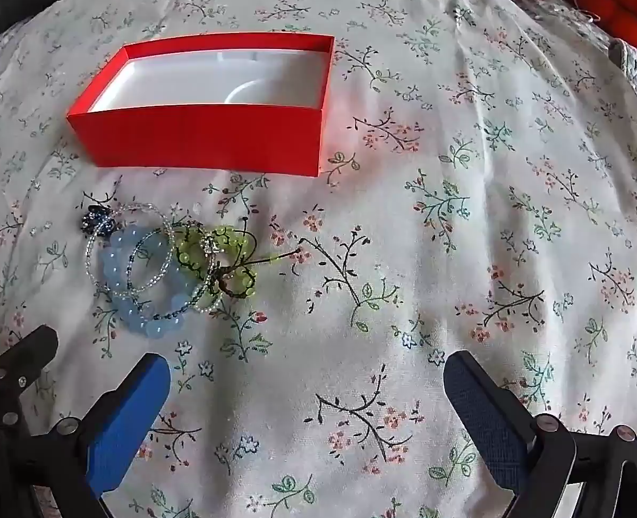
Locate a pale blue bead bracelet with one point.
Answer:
(137, 307)

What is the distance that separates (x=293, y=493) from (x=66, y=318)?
160 mm

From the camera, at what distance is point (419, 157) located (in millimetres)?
207

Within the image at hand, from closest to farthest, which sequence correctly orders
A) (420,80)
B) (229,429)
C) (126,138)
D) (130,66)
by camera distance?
(229,429) → (126,138) → (130,66) → (420,80)

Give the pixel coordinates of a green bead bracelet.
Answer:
(228, 259)

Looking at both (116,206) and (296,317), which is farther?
(116,206)

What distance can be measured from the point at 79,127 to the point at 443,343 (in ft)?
0.851

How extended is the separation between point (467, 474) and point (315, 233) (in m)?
0.152

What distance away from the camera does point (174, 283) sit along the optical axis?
0.164 metres

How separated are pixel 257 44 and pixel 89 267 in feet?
0.636

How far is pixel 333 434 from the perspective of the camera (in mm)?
131

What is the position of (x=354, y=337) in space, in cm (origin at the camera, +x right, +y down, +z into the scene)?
(1.7, 3.8, 15.6)

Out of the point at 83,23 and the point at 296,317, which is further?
the point at 83,23

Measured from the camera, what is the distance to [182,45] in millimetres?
197

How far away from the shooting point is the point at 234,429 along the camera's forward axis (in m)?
0.129

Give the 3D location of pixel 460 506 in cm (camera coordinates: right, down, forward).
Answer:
(7.2, 12.2, 11.7)

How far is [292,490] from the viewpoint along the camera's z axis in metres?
0.119

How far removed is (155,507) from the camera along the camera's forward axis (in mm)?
108

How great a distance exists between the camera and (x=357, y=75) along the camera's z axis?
9.61 inches
